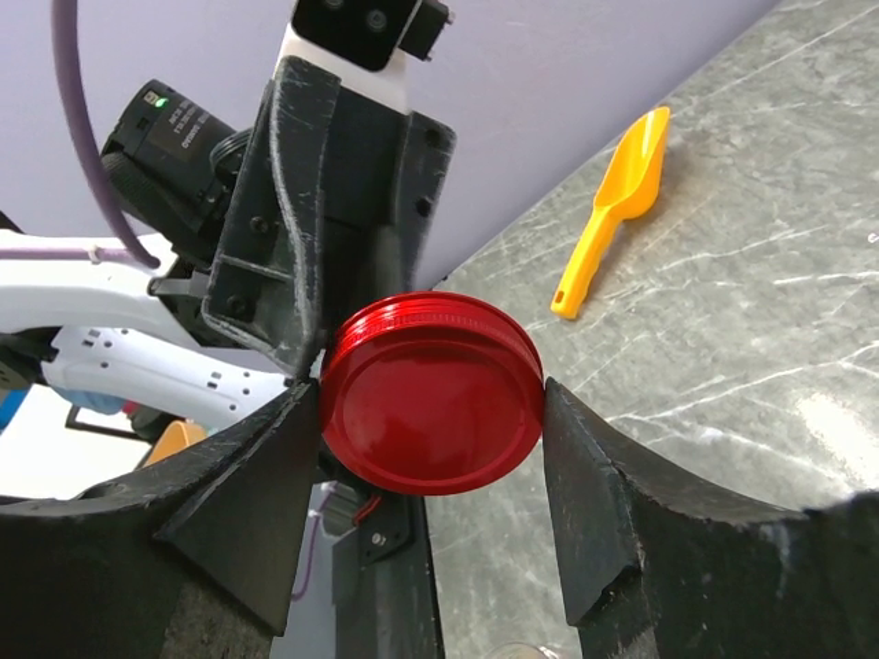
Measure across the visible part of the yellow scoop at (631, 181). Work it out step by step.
Real span ≈ 22.5 cm
Opposite edges: (571, 319), (665, 107)
Span in the image = √((665 - 571)² + (319 - 107)²) = 232 px
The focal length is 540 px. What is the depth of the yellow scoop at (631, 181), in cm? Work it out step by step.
Distance = focal length · real span / span in the image = 540 · 22.5 / 232 = 52.4 cm
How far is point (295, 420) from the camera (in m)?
0.119
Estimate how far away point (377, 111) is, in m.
0.208
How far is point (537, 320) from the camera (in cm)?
56.8
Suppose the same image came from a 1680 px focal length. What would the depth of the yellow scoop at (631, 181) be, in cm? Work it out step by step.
Distance = focal length · real span / span in the image = 1680 · 22.5 / 232 = 162.9 cm
